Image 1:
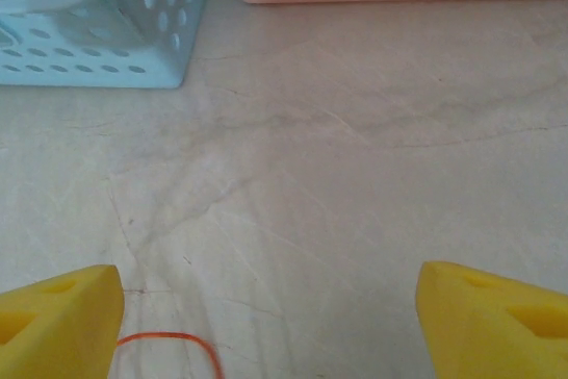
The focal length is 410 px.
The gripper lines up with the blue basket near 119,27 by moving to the left.
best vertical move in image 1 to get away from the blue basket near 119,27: down
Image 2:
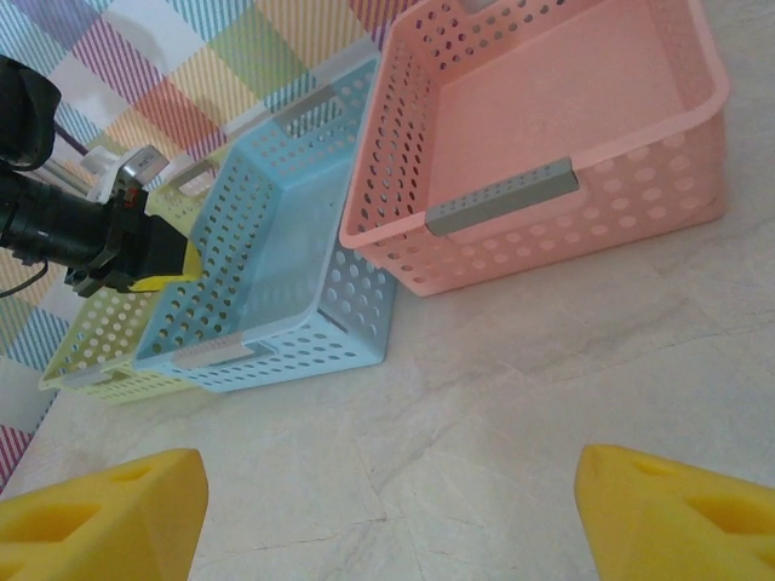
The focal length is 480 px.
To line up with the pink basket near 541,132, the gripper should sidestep right.
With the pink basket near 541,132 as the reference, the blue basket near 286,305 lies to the left in the picture.
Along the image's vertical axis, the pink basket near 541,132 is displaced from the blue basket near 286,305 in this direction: up.
